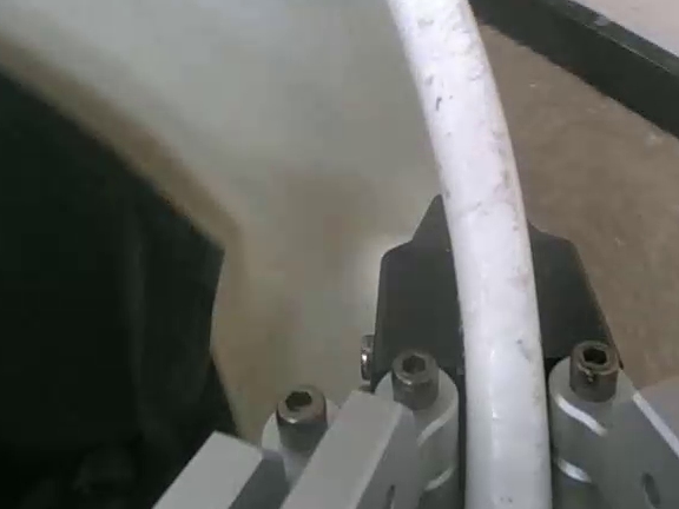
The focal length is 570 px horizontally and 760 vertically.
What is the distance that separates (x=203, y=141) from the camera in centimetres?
20.6

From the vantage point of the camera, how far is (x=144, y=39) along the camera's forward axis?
190 millimetres

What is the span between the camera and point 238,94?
7.46 inches

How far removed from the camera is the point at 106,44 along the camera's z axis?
0.640 ft

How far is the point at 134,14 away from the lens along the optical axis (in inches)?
7.29

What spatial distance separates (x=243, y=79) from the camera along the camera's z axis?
0.18 metres

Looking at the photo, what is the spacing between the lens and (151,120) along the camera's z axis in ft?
0.68

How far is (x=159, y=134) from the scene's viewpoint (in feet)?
0.69
